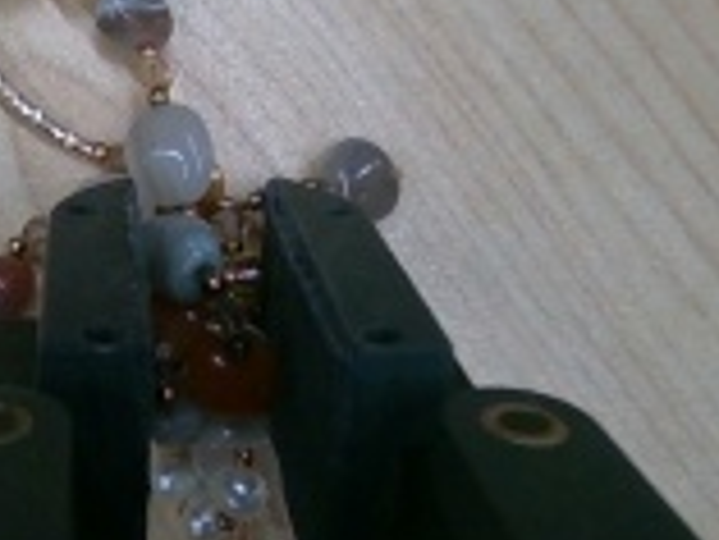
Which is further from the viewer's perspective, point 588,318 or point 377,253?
point 588,318

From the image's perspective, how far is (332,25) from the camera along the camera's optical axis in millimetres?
117

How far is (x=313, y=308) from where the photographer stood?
0.08 m

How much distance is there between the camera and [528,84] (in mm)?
123

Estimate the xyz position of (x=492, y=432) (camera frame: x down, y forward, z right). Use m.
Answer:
(0.011, 0.072, 0.008)

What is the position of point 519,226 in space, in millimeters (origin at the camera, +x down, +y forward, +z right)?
(-5, 123, 18)

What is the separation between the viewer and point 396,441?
3.04 inches

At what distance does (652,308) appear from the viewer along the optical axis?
0.13 meters

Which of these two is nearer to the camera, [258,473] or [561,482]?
[561,482]

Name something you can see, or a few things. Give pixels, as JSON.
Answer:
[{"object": "beaded bracelet", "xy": [157, 144]}]

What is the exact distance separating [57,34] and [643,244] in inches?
2.84

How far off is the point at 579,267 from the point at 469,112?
2.2 cm

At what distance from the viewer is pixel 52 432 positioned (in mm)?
66

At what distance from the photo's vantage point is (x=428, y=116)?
12.0 cm

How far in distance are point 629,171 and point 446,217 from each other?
22 millimetres

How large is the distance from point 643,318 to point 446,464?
0.202 ft

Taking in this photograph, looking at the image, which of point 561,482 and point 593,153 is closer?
point 561,482

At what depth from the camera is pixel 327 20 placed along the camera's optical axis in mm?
117
